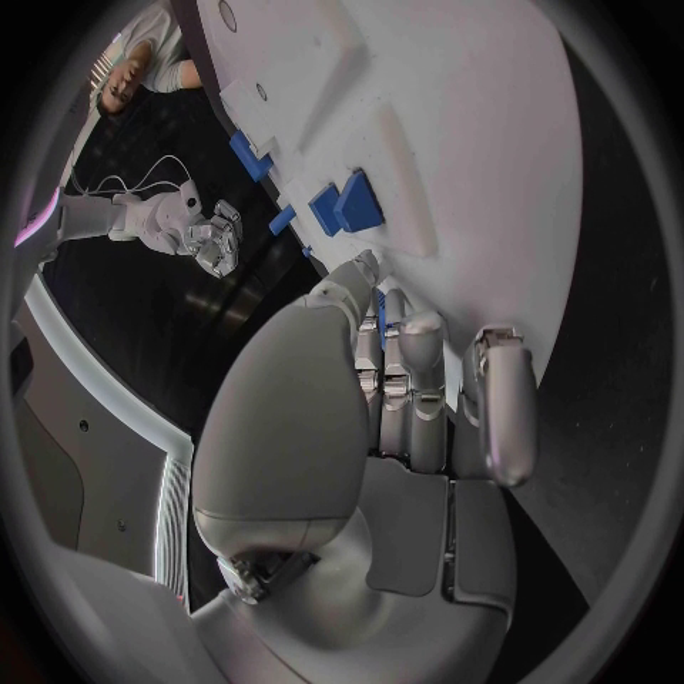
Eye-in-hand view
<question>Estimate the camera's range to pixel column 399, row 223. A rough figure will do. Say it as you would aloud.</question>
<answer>seventy-three millimetres</answer>
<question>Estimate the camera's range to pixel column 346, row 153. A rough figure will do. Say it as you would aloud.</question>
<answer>sixty-eight millimetres</answer>
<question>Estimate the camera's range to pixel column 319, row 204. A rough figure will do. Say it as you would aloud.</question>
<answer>one hundred one millimetres</answer>
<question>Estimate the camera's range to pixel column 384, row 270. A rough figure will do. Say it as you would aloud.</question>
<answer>one hundred twenty-one millimetres</answer>
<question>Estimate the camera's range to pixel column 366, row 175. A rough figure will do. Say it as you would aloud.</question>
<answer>sixty-nine millimetres</answer>
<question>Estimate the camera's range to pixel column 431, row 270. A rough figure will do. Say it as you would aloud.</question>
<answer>eighty-eight millimetres</answer>
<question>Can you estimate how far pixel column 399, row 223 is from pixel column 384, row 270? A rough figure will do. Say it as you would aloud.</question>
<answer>forty-nine millimetres</answer>
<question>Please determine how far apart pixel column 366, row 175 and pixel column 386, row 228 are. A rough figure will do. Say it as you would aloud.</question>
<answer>twenty-three millimetres</answer>
